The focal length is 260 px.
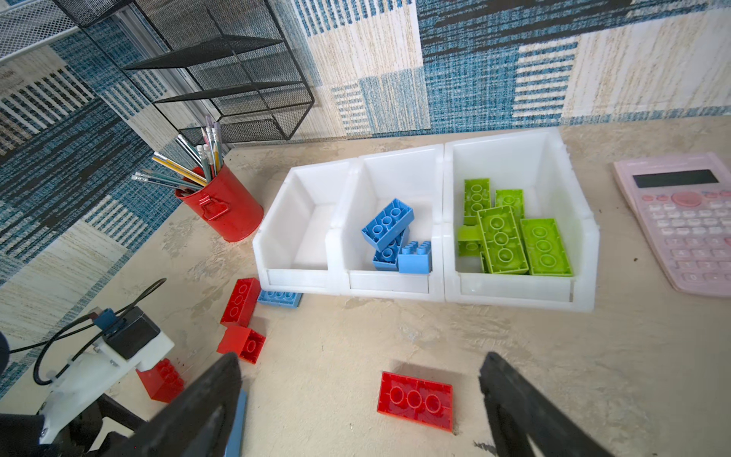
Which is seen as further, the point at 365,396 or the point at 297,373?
the point at 297,373

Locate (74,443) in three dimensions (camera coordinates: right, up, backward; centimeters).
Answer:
(-22.3, -15.8, -19.8)

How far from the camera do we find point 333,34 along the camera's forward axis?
46.0cm

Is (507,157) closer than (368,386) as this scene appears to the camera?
No

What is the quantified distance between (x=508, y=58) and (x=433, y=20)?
0.413ft

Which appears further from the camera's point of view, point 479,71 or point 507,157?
point 479,71

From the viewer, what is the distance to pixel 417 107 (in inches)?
19.45

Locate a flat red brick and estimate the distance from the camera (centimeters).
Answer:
(414, 400), 22.9 centimeters

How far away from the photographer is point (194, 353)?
1.187ft

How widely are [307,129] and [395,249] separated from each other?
443 millimetres

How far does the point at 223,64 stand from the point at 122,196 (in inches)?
14.94

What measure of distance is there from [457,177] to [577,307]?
0.571ft

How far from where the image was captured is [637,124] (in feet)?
1.145

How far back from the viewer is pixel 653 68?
33.4 cm

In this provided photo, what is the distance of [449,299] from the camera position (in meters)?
0.259

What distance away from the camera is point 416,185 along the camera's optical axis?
38.0 cm

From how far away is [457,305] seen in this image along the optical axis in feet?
0.931

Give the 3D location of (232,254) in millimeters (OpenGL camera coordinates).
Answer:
(-234, -50, -465)

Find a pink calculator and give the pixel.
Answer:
(688, 221)

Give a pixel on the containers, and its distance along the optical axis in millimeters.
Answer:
(395, 158), 354 millimeters
